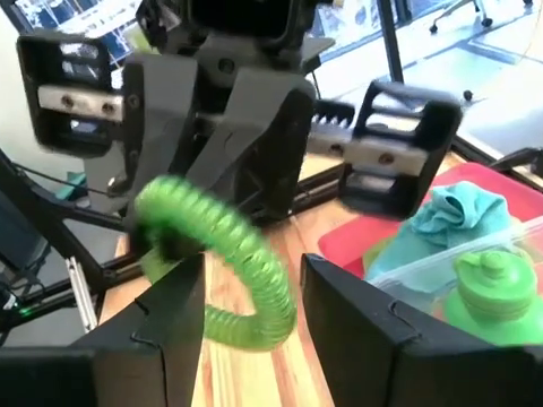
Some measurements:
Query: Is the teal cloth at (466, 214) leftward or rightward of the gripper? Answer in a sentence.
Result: In this image, the teal cloth at (466, 214) sits on the gripper's right.
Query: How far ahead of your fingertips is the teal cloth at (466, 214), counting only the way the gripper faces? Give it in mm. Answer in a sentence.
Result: The remaining forward travel before the fingers are even with the teal cloth at (466, 214) is 270 mm.
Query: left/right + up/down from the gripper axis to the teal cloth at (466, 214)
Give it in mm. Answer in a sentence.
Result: Aligning the claw with the teal cloth at (466, 214) in the tool frame takes 251 mm to the right and 91 mm down.
